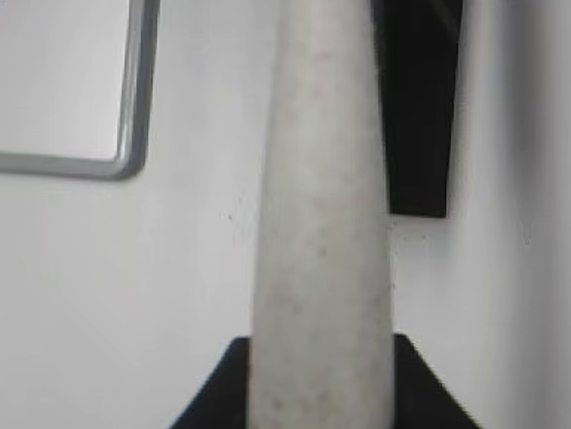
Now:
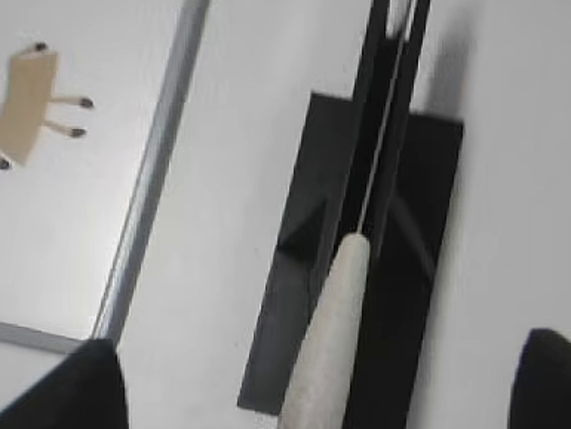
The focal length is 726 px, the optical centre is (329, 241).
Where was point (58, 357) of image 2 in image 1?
[86, 180]
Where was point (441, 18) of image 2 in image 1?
out of view
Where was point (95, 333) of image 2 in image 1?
[119, 150]
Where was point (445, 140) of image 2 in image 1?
out of view
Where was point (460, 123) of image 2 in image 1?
out of view
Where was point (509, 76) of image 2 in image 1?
out of view
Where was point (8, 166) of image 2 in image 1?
out of view
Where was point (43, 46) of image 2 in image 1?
out of view
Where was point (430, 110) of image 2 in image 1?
out of view
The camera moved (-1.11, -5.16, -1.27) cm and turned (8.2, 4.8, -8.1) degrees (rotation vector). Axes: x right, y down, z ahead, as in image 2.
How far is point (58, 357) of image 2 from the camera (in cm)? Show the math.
Match in image 1: (86, 180)
Lens distortion: small
Corrected for the turn = (86, 180) rotated by (-8.2, -4.8, 8.1) degrees = (22, 245)
Shift in y = 245 - 357 = -112 px
Pixels from centre = 245 - 241 = 4 px
Depth = (focal length * move down - pixels from centre * move ahead) / shift = (726 * (-5.16) - 4 * (-1.27)) / (-112) = (-3746.16 - (-5.08)) / (-112) = -3741.08 / (-112) = 33.4 cm
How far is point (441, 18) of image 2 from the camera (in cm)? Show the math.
Match in image 1: out of view, so can't triangulate
Depth by eye ≈ 36.8 cm
